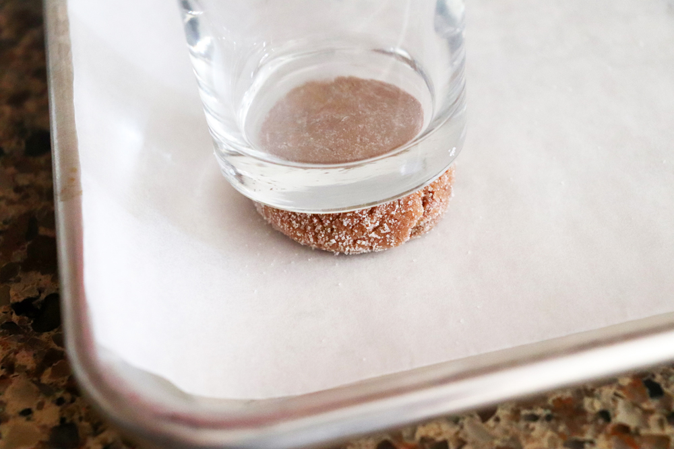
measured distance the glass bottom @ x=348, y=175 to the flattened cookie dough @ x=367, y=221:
0.7 inches.
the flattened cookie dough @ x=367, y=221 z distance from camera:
9.0 inches.
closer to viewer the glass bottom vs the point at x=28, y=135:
The glass bottom.
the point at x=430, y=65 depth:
9.3 inches.
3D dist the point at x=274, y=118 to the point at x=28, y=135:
3.8 inches.
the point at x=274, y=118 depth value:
9.3 inches.
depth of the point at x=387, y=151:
8.6 inches.
